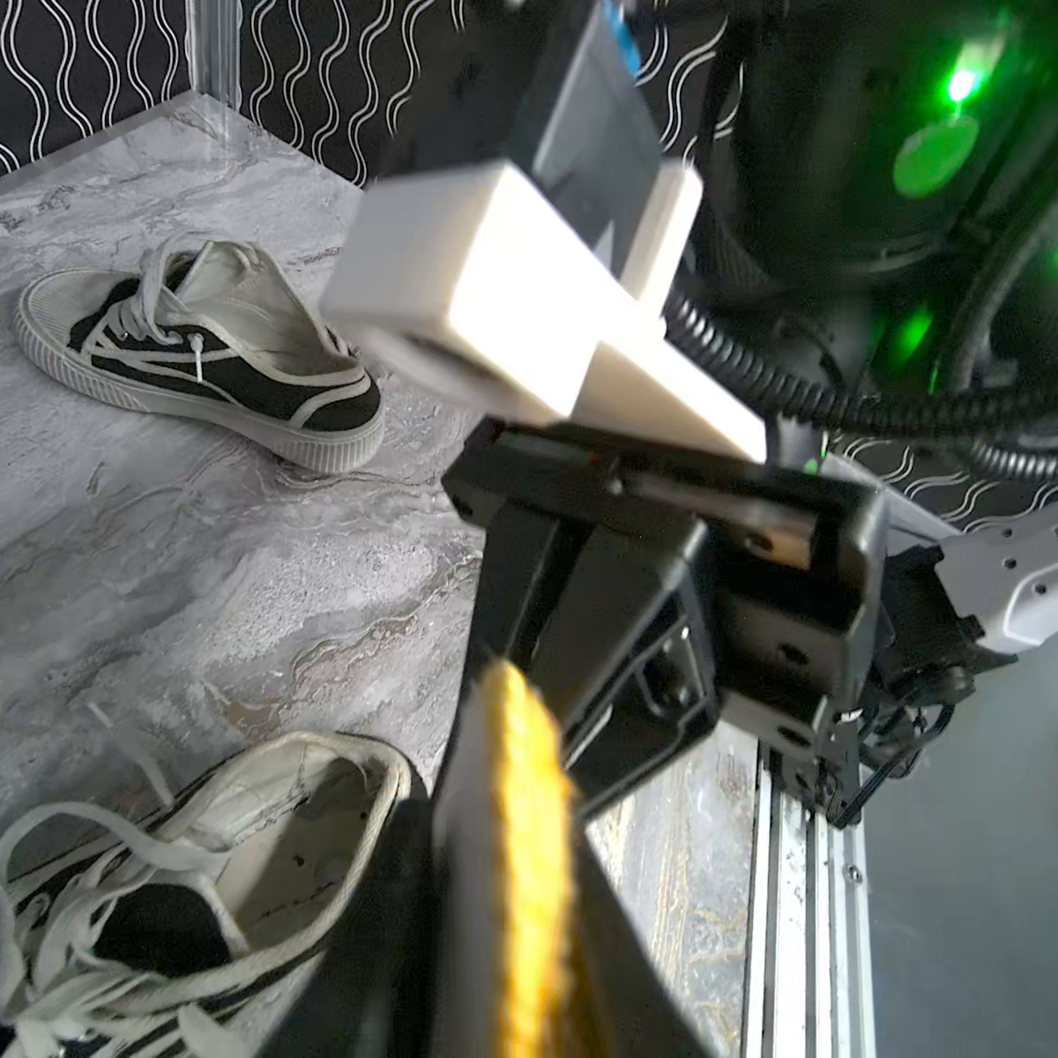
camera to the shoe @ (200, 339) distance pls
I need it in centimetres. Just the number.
34.1
